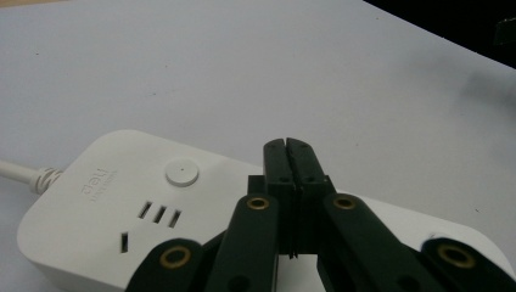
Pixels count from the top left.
Question: Tell me the distance from the viewpoint to the power strip at <147, 191>. A rough figure will do.
Answer: 111 mm.

Question: Ignore everything else; how wide is the round button at <181, 169>? A rough figure will do.
Answer: 14 mm.

Question: how far between the power strip at <147, 191> and the round button at <181, 169>
A rough figure will do.
Answer: 17 mm.

